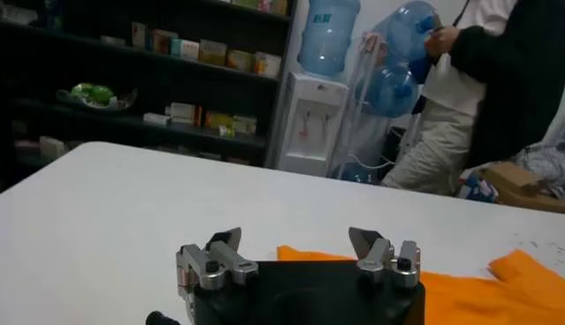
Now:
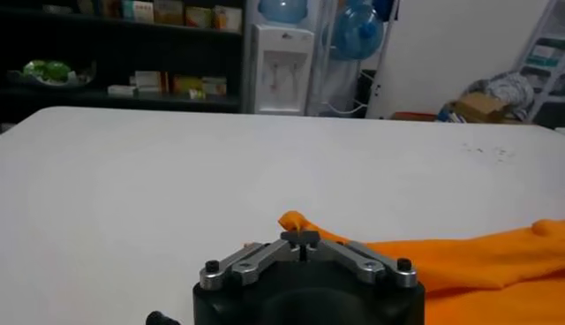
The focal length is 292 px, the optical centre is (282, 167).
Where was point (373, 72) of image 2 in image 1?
[403, 130]
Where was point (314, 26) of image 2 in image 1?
[349, 81]
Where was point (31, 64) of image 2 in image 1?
[79, 86]
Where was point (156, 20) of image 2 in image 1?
[200, 59]
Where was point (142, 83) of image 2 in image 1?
[176, 114]
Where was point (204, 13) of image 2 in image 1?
[245, 57]
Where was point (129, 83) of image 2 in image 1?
[164, 112]
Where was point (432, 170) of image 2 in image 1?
[482, 265]
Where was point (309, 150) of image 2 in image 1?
[346, 222]
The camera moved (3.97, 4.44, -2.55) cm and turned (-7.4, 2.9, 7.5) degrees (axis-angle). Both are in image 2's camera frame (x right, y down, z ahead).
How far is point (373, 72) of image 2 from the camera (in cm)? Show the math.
Match in image 1: (403, 130)
Lens distortion: small
Corrected for the turn = (403, 130) rotated by (7.4, -2.9, -7.5) degrees = (381, 77)
Shift in x = 381 - 373 = 8 px, too small to triangulate
Depth ≈ 188.5 cm
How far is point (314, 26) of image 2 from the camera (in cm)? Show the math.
Match in image 1: (349, 81)
Lens distortion: small
Corrected for the turn = (349, 81) rotated by (7.4, -2.9, -7.5) degrees = (322, 32)
Shift in x = 322 - 314 = 8 px, too small to triangulate
Depth ≈ 177.6 cm
